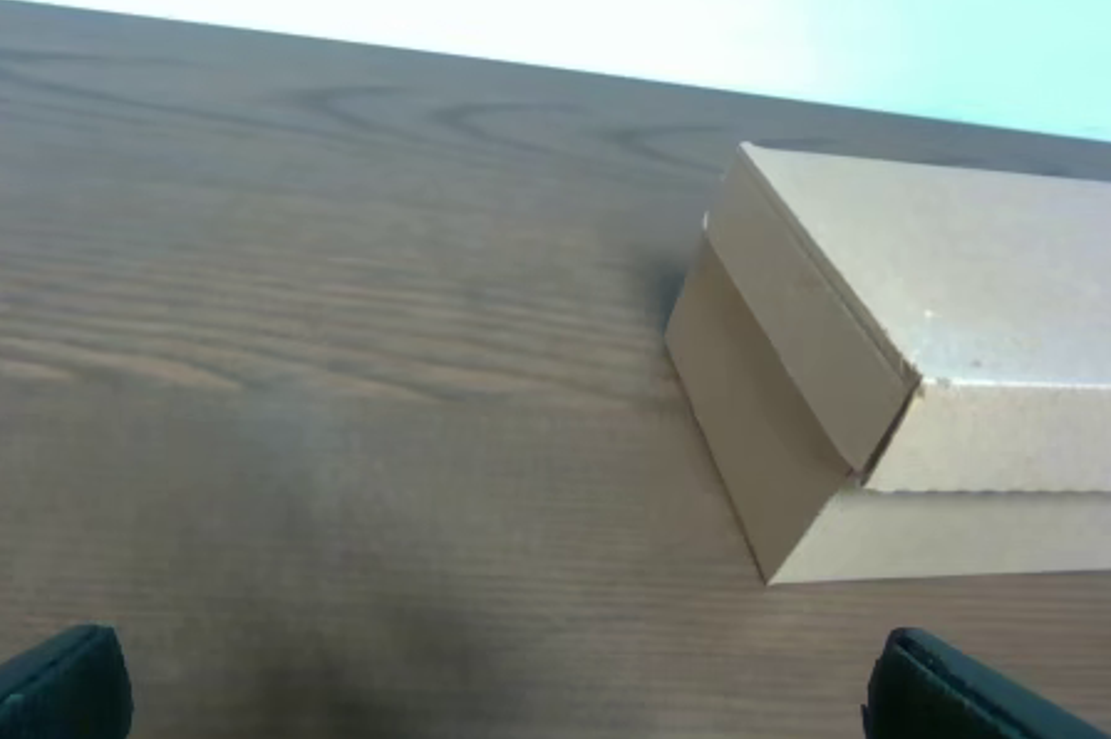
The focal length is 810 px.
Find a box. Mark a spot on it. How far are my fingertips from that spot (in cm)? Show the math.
Where the fingertips would meet: pixel (484, 673), depth: about 9.5 cm
Box: pixel (973, 340), depth: about 22.8 cm
Ahead = object depth - fingertip depth = 22.8 - 9.5 = 13.3 cm
Right of the fingertips: about 13.8 cm
Down from the fingertips: about -4.7 cm
Distance = sqrt(ahead^2 + right^2 + down^2) = sqrt(13.3^2 + 13.8^2 + (-4.7)^2) = 19.7 cm
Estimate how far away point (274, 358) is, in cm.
32.6
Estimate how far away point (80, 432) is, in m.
0.284
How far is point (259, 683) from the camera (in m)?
0.231
